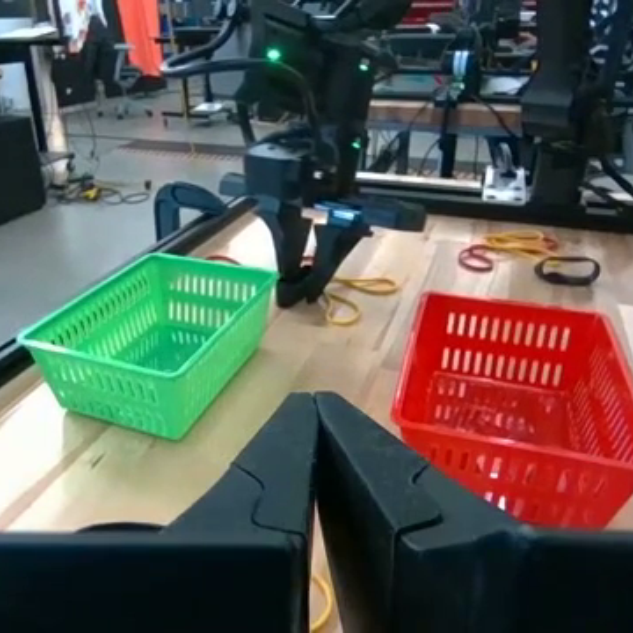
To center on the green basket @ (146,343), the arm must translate left.
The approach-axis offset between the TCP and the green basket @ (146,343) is 30.8 centimetres.
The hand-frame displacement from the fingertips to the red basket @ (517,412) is 14.8 centimetres right, 12.0 centimetres down and 22.0 centimetres forward.
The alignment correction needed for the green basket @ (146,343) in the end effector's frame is 10.2 centimetres left and 10.9 centimetres down.
